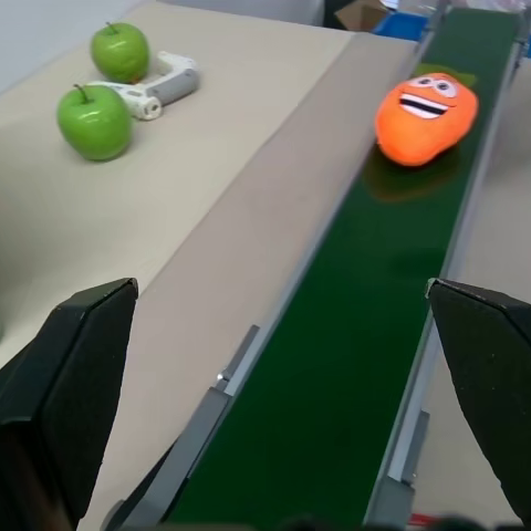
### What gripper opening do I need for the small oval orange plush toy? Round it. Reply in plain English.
The breadth of the small oval orange plush toy is about 8 centimeters.

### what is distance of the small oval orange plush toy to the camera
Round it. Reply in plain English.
The distance between the lens and the small oval orange plush toy is 33 centimeters.

